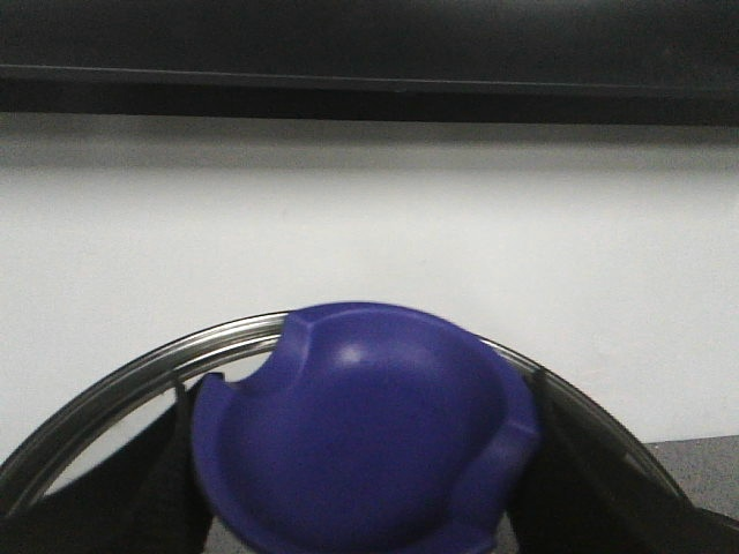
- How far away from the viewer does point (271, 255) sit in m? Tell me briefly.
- Estimated at 0.398 meters.
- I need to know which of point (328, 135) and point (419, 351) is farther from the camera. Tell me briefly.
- The farther one is point (328, 135).
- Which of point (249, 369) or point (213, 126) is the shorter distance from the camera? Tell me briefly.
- Point (249, 369).
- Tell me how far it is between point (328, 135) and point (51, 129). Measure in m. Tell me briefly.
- roughly 0.165 meters
